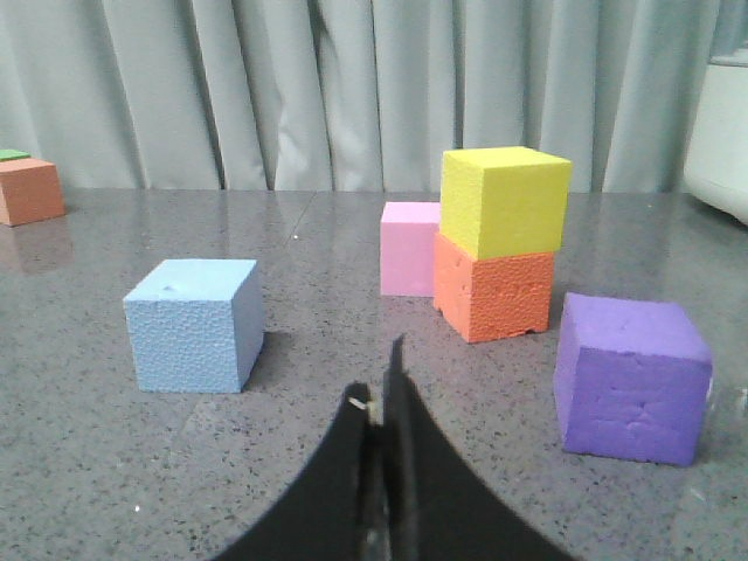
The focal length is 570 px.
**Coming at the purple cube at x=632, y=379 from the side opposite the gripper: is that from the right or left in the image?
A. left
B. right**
B

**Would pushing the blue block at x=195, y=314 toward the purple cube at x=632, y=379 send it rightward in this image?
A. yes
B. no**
A

